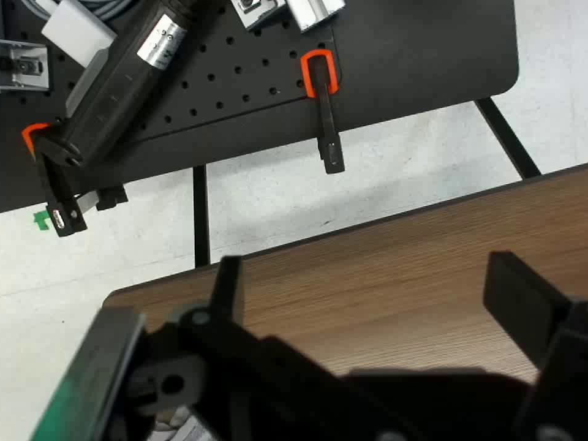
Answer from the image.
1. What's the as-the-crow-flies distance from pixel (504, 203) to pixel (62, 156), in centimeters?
42.3
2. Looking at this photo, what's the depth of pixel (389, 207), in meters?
1.244
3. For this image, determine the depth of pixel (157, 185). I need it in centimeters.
120.2
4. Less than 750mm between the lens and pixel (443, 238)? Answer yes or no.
yes
